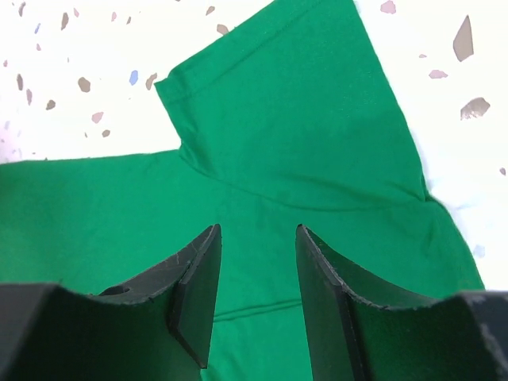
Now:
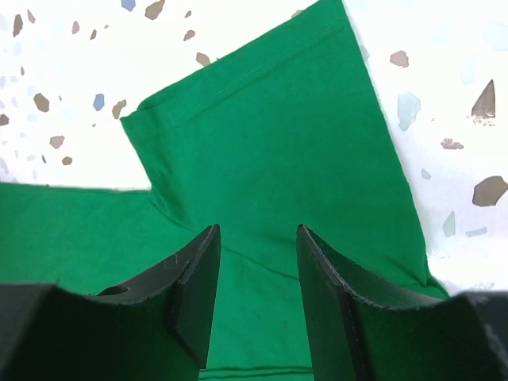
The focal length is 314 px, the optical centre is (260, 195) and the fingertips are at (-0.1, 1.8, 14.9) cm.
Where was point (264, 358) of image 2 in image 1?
[285, 292]
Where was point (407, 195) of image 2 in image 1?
[402, 122]
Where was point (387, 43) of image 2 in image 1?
out of view
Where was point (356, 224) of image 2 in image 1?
[360, 154]
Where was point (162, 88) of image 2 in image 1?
[188, 57]
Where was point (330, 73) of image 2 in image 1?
[330, 26]
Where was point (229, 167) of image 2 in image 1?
[248, 118]
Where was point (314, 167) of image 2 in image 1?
[321, 109]
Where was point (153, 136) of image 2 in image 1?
[182, 98]
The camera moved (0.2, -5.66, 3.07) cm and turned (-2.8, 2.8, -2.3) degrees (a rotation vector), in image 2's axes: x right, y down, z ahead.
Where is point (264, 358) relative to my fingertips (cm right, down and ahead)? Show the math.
Same point in image 1: (285, 292)
Lens distortion: small
Corrected for the turn = (285, 292) rotated by (2.8, -2.8, 2.3) degrees = (266, 276)
Parallax in y = 276 - 358 = -82 px
Pixels from centre = 276 - 195 = 81 px
Depth = (focal length * move down - pixels from centre * move ahead) / parallax = (314 * (-5.66) - 81 * 3.07) / (-82) = (-1777.24 - 248.67) / (-82) = -2025.91 / (-82) = 24.7 cm
Right of the camera = (x - centre x) * depth / focal length = (264 - 260) * 24.7 / 314 = 0.3 cm
Down from the camera = (y - centre y) * depth / focal length = (358 - 195) * 24.7 / 314 = 12.8 cm
From the fingertips = (right, down, depth) - fingertips = (0.3, 12.8, 24.7) - (-0.1, 1.8, 14.9) = (0.4, 11.0, 9.8) cm
If I closed now, would that point be between the fingertips? no
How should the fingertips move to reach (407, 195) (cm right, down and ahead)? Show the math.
Same point in image 1: (402, 122)
Lens distortion: small
Corrected for the turn = (402, 122) rotated by (2.8, -2.8, 2.3) degrees = (389, 113)
Parallax in y = 113 - 195 = -82 px
Pixels from centre = 113 - 195 = -82 px
Depth = (focal length * move down - pixels from centre * move ahead) / parallax = (314 * (-5.66) - (-82) * 3.07) / (-82) = (-1777.24 - (-251.74)) / (-82) = -1525.5 / (-82) = 18.6 cm
Right of the camera = (x - centre x) * depth / focal length = (407 - 260) * 18.6 / 314 = 8.7 cm
Down from the camera = (y - centre y) * depth / focal length = (195 - 195) * 18.6 / 314 = 0.0 cm
From the fingertips = (right, down, depth) - fingertips = (8.7, 0.0, 18.6) - (-0.1, 1.8, 14.9) = (8.8, -1.8, 3.7) cm
If I closed now, would that point be between the fingertips? no
